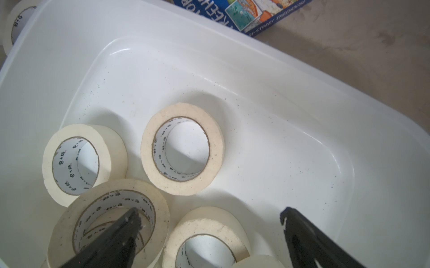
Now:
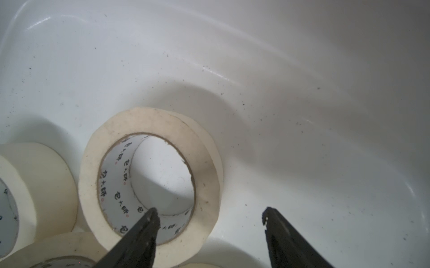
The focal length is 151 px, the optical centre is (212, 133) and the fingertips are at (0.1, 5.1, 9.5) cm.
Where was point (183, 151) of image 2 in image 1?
[204, 127]
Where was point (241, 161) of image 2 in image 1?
[236, 139]
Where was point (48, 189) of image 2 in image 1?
[116, 151]
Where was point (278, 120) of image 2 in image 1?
[258, 115]
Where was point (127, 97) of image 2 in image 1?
[167, 98]
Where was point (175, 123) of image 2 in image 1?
[200, 112]
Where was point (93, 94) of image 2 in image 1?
[145, 96]
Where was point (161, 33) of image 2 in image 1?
[191, 63]
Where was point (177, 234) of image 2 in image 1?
[198, 174]
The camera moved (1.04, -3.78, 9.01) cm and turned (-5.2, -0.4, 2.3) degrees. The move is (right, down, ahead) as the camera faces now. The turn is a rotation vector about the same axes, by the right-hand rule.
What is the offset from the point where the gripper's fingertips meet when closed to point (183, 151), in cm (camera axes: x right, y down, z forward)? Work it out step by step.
Match in image 1: (204, 127)
Lens distortion: small
Without the rotation = (204, 127) rotated by (5.2, 0.4, -2.3) degrees = (204, 114)
Disparity in y = 114 − 151 = -37 px
Pixels from centre = 114 − 133 = -19 px
Depth = (focal length × move down − pixels from centre × move ahead) ÷ disparity = (151 × (-3.78) − (-19) × 9.01) ÷ (-37) = (-570.78 − (-171.19)) ÷ (-37) = -399.59 ÷ (-37) = 10.8 cm
Right of the camera = (x − centre x) × depth ÷ focal length = (183 − 212) × 10.8 ÷ 151 = -2.1 cm
Down from the camera = (y − centre y) × depth ÷ focal length = (151 − 133) × 10.8 ÷ 151 = 1.3 cm
From the fingertips = (right, down, depth) − fingertips = (-2.1, 1.3, 10.8) − (0.1, 5.1, 9.5) = (-2.2, -3.8, 1.3) cm
If I closed now, would that point be between the fingertips? no
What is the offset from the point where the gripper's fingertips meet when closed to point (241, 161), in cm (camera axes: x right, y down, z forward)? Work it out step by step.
Match in image 1: (236, 139)
Lens distortion: small
Without the rotation = (236, 139) rotated by (5.2, 0.4, -2.3) degrees = (237, 124)
Disparity in y = 124 − 161 = -37 px
Pixels from centre = 124 − 133 = -9 px
Depth = (focal length × move down − pixels from centre × move ahead) ÷ disparity = (151 × (-3.78) − (-9) × 9.01) ÷ (-37) = (-570.78 − (-81.09)) ÷ (-37) = -489.69 ÷ (-37) = 13.2 cm
Right of the camera ≈ 2.5 cm
Down from the camera ≈ 2.3 cm
From the fingertips = (right, down, depth) − fingertips = (2.5, 2.3, 13.2) − (0.1, 5.1, 9.5) = (2.4, -2.8, 3.7) cm
If I closed now, would that point be between the fingertips? no
